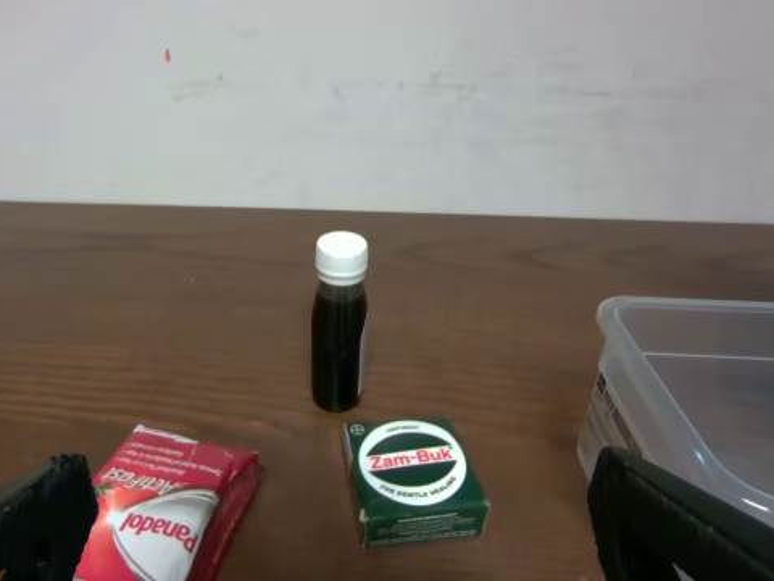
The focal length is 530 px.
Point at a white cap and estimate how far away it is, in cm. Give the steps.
Pixel: (342, 249)
Edges: (341, 231), (341, 284)
Span in pixels = 284 - 231 = 53 px
Real span ~ 3.1 cm
Distance = focal length * real span / span in pixels = 530 * 3.1 / 53 = 31.0 cm
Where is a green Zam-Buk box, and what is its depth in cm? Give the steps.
Pixel: (420, 494)
Edges: (412, 421), (423, 540)
Span in pixels = sqrt((423 - 412)**2 + (540 - 421)**2) = 120 px
Real span ~ 6.2 cm
Distance = focal length * real span / span in pixels = 530 * 6.2 / 120 = 27.4 cm
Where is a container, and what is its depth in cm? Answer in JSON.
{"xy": [718, 392], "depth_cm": 29.8}
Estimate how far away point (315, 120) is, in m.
0.57
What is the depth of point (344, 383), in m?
0.33
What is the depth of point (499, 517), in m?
0.28
